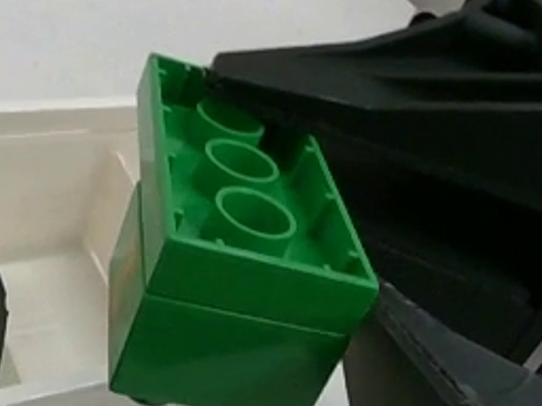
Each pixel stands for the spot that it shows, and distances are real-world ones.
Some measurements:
Input: how far away is the point at x=157, y=123 from the point at x=240, y=5
Output: Approximately 58.3 centimeters
Input: how far away is the point at x=280, y=24 from the point at x=193, y=94
Output: Approximately 55.8 centimeters
Input: how far away is the point at x=295, y=271 from the point at x=430, y=240
Output: Approximately 6.5 centimeters
